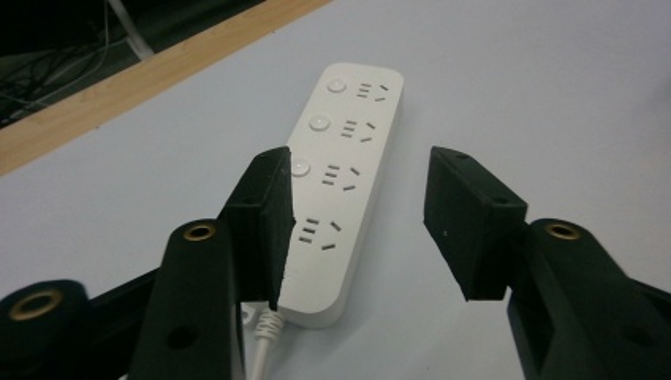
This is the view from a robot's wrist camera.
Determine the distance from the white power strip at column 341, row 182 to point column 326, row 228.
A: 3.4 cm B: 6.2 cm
A

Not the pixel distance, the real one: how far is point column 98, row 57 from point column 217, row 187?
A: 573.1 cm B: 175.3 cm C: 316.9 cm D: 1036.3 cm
B

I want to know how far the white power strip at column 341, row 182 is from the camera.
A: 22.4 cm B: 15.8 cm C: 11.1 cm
A

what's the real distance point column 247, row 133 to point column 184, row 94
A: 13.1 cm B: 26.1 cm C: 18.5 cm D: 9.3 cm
D

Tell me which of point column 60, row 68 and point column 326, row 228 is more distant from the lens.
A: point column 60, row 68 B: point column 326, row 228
A

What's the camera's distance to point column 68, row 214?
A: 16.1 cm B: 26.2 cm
B

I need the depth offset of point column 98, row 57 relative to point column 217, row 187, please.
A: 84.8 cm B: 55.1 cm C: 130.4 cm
C

